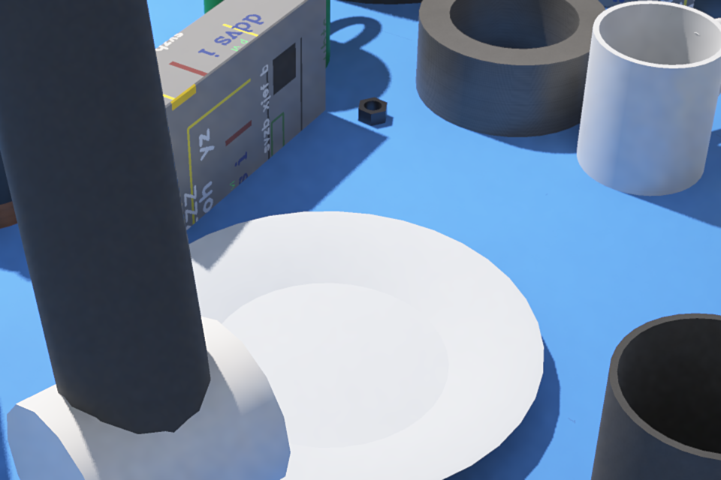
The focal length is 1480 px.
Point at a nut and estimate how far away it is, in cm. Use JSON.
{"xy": [372, 111], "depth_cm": 85.6}
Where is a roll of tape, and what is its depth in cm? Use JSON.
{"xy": [505, 76], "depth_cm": 82.8}
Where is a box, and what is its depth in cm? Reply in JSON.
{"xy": [239, 91], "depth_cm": 77.6}
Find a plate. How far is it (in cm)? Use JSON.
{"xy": [374, 340], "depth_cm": 70.5}
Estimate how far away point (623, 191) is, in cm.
81.1
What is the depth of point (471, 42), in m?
0.842
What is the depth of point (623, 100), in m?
0.780
